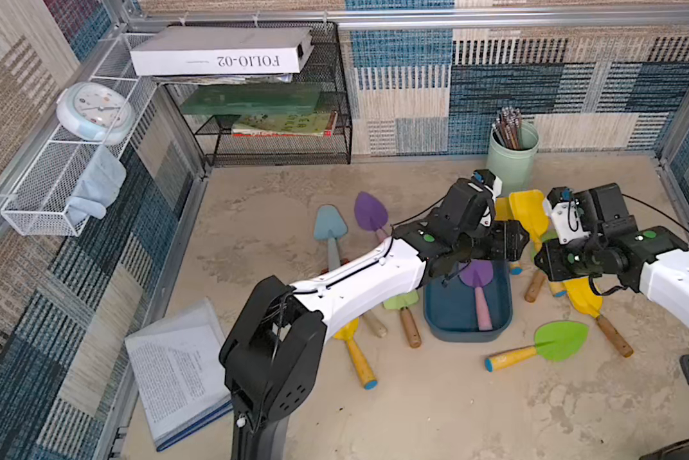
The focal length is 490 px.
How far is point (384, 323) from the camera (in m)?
0.944
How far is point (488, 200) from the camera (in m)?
0.696
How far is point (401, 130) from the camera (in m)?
1.212
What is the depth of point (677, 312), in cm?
55.5
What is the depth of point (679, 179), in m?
1.227
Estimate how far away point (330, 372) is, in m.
0.882
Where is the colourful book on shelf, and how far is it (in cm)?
(322, 125), 102.3 cm
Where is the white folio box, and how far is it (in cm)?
(196, 50), 81.3 cm
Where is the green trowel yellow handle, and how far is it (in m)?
(554, 340), 0.930 m
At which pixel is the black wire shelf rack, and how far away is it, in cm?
(303, 117), 104.4 cm
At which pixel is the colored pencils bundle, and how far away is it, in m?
(508, 125), 1.052 m
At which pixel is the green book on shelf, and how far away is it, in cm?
(203, 98), 103.0 cm
